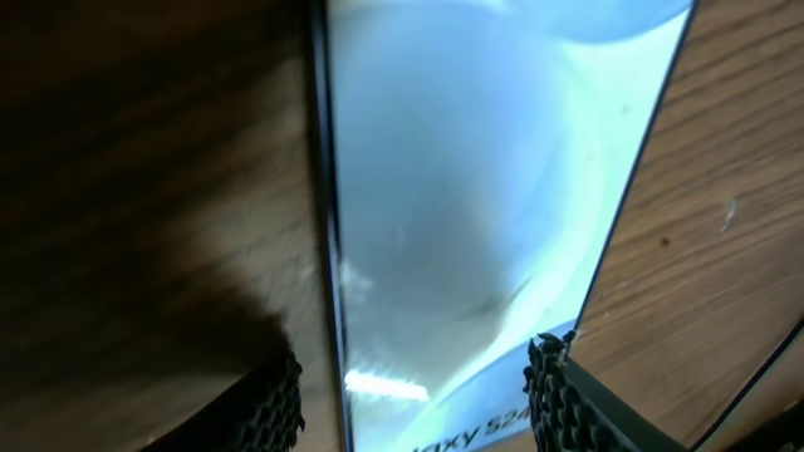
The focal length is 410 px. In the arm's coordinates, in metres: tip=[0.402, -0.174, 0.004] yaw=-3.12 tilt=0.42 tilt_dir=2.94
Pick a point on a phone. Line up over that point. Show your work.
Phone: at (486, 96)
Going straight down, the gripper lands at: (384, 343)
Offset right in the image ≈ 0.020 m
Offset up in the image ≈ 0.060 m
Image right, in the arm's axes = (cos(yaw), sin(yaw)) = (cos(-3.12), sin(-3.12)) = (-1.000, -0.022)
Image up, in the arm's axes = (-sin(yaw), cos(yaw)) = (0.022, -1.000)
Move = offset right * image right + offset up * image up = 0.020 * (-1.000, -0.022) + 0.060 * (0.022, -1.000) = (-0.019, -0.060) m
Target = tip + move = (0.402, -0.174) + (-0.019, -0.060) = (0.383, -0.234) m
Distance to move = sqrt((-0.019)^2 + (-0.060)^2) = 0.063 m
Lined up already (within 0.02 m)? 0.063 >= 0.02, so no
